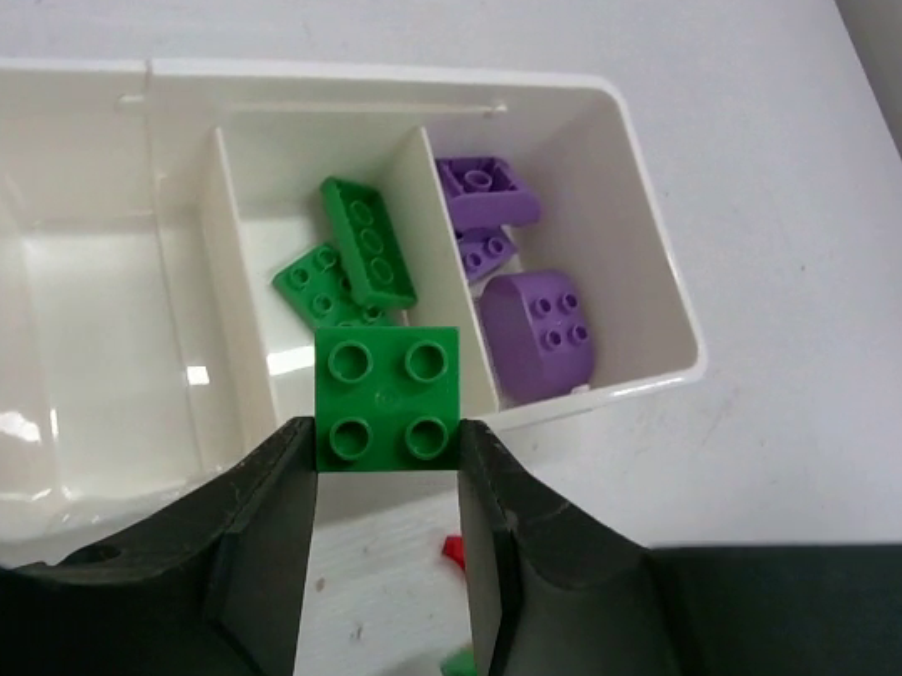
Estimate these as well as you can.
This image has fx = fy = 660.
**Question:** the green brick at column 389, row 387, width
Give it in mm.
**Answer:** 31 millimetres

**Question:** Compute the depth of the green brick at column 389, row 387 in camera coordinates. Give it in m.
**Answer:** 0.140 metres

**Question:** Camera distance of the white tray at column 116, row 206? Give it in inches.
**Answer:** 10.9 inches

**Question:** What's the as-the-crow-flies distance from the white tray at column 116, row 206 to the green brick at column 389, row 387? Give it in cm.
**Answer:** 19.7 centimetres

